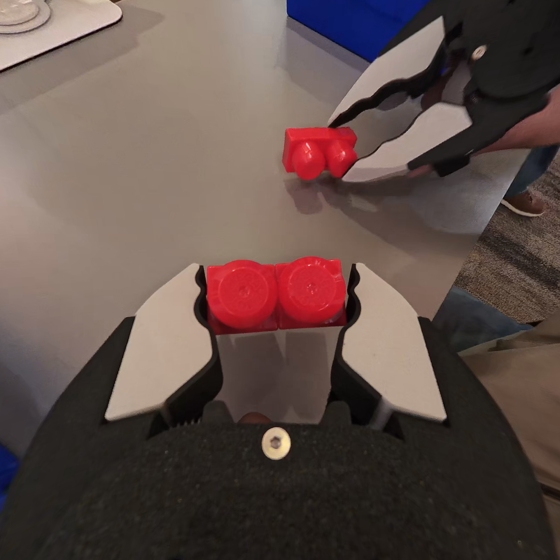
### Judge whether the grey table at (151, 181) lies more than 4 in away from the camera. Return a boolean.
True

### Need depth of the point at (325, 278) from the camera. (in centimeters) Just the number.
9.1

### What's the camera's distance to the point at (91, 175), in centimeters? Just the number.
23.4

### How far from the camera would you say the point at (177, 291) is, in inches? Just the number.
3.9

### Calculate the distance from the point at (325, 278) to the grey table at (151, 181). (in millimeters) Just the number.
228

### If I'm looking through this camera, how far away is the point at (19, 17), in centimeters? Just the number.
29.7

